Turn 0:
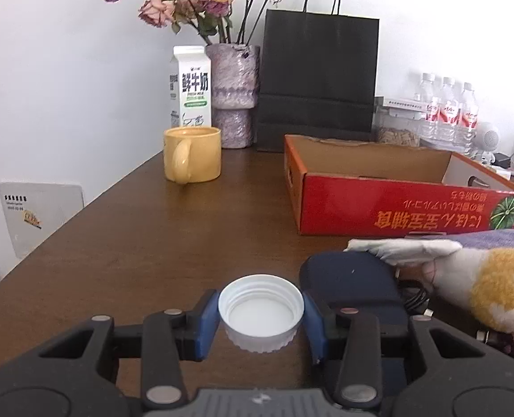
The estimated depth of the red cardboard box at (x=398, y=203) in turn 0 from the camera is 0.35 m.
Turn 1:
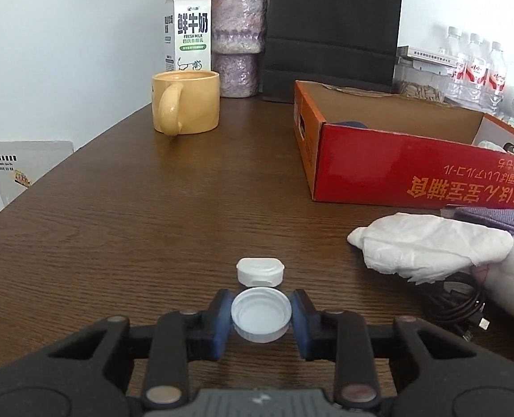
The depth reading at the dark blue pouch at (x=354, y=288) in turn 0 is 0.22 m.
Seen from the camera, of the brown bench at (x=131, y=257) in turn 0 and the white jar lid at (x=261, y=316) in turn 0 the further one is the brown bench.
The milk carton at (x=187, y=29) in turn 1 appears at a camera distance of 0.53 m.
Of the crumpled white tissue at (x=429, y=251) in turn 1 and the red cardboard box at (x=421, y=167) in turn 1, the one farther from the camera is the red cardboard box.
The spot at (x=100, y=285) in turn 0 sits 0.27 m from the camera.
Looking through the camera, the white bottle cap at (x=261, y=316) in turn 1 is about 0.14 m away.
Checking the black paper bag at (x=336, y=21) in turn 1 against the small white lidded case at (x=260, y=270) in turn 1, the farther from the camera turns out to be the black paper bag.
